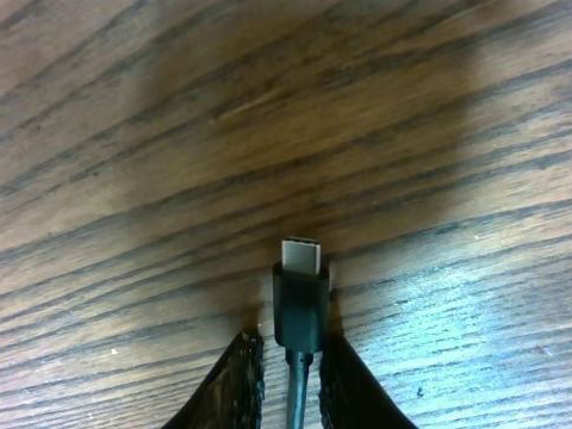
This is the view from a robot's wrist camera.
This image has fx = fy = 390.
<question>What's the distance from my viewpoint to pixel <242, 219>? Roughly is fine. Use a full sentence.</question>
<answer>Seen from the camera, pixel <242, 219> lies at a depth of 8 centimeters.</answer>
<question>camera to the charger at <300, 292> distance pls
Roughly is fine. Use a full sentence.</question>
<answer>The charger at <300, 292> has a depth from the camera of 8 centimeters.</answer>
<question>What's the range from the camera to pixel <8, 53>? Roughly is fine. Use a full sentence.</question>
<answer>Relative to the camera, pixel <8, 53> sits at a depth of 7 centimeters.</answer>
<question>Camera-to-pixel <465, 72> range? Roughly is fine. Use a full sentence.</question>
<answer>The depth at pixel <465, 72> is 7 centimeters.</answer>
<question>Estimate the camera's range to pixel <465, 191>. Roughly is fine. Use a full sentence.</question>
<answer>The z-distance from the camera to pixel <465, 191> is 7 centimeters.</answer>
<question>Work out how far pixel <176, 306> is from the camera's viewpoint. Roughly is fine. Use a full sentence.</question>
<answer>The depth of pixel <176, 306> is 9 centimeters.</answer>
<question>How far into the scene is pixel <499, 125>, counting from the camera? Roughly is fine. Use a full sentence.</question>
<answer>The depth of pixel <499, 125> is 7 centimeters.</answer>
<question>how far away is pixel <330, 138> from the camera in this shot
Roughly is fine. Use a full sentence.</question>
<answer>Measured from the camera, pixel <330, 138> is 7 centimeters away.</answer>
